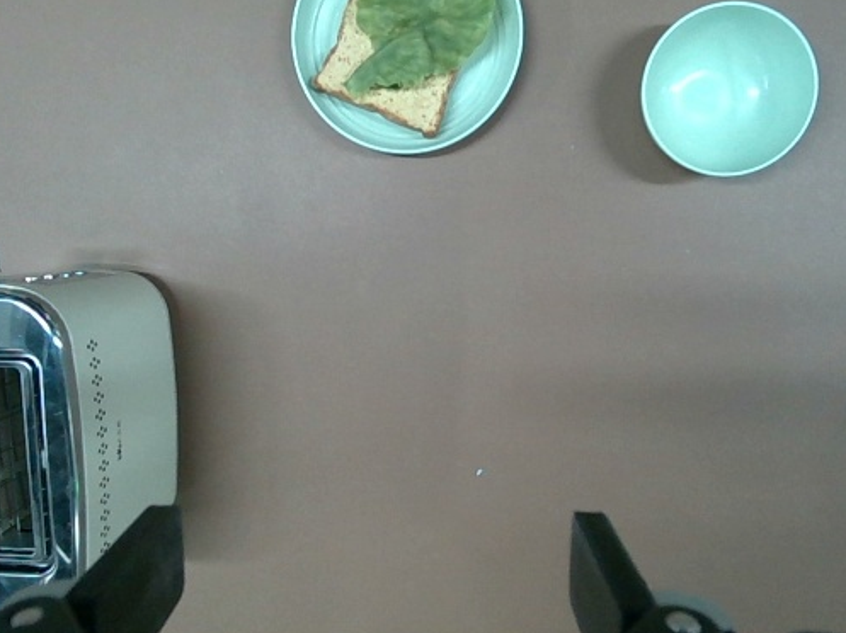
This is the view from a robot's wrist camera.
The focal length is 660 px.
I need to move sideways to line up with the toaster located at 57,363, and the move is 9.5 in to the left.
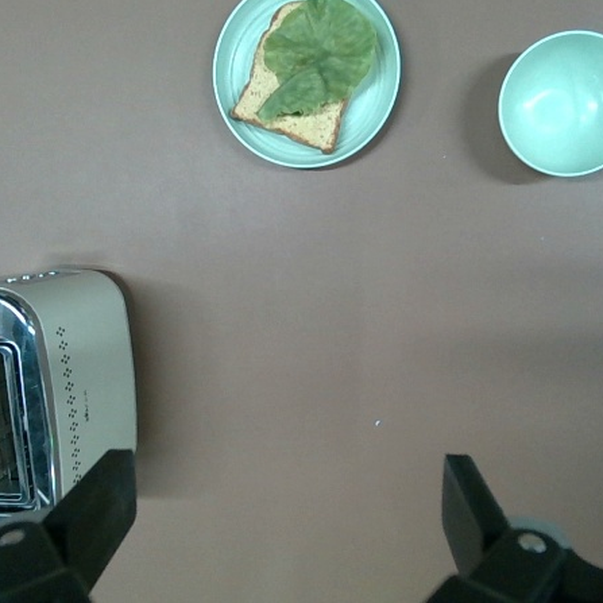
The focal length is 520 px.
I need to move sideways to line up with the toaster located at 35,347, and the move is 9.5 in to the left.
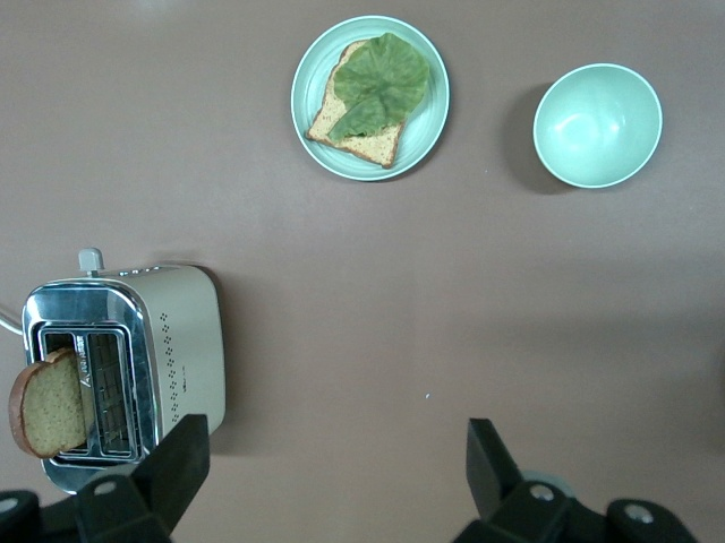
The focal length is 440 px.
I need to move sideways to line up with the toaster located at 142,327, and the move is 8.9 in to the left.
